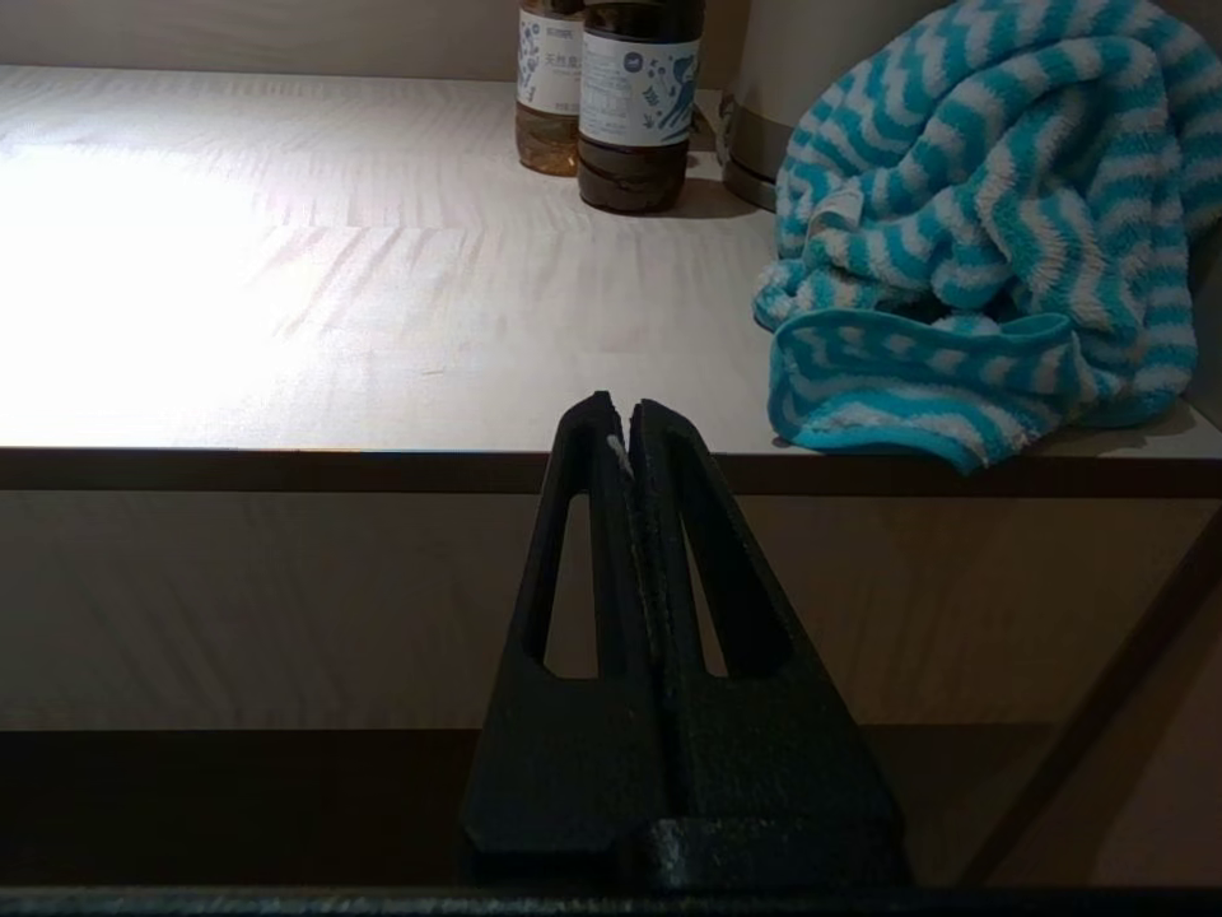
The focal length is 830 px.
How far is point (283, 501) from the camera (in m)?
0.301
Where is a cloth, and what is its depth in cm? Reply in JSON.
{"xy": [1013, 170], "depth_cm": 30.4}
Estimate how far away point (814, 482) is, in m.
0.309
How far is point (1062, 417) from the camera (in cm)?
30.1
